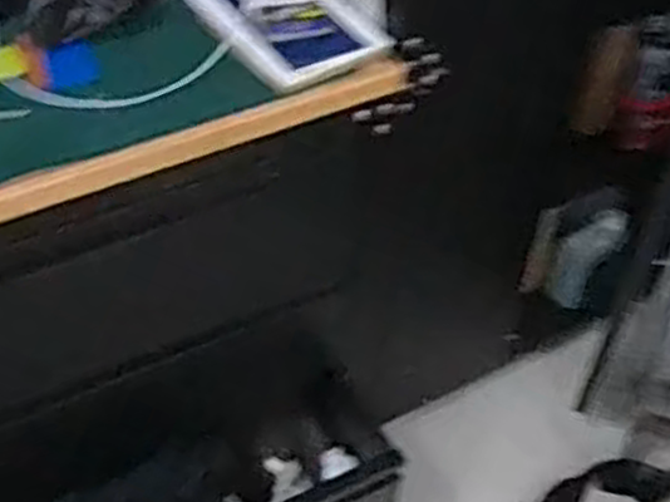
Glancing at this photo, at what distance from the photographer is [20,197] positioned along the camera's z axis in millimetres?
923

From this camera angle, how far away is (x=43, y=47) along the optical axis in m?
1.021

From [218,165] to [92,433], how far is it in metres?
0.408

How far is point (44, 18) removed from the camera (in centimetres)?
102.9

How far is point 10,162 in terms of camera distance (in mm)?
951

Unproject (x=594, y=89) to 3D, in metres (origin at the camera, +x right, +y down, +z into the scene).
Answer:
(0.400, -0.250, 1.496)

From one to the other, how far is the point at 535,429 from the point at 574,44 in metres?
0.680

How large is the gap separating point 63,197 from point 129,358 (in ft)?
1.293

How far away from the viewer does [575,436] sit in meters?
1.699

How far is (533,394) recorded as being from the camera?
1.747 meters

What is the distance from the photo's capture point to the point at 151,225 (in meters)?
1.214

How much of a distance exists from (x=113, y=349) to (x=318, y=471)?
0.400 m

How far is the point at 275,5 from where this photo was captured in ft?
3.489

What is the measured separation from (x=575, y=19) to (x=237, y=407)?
0.733 metres

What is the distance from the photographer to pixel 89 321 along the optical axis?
1.236 meters

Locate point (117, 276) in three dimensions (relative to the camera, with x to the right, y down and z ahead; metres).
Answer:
(-0.277, 0.032, 1.224)

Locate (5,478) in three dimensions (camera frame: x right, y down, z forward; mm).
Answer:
(-435, 300, 1278)
